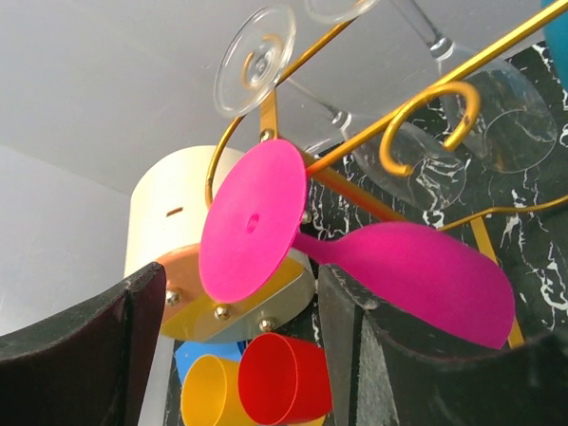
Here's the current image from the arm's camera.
### fingertips to the pink spoon under 6 centimeters?
No.

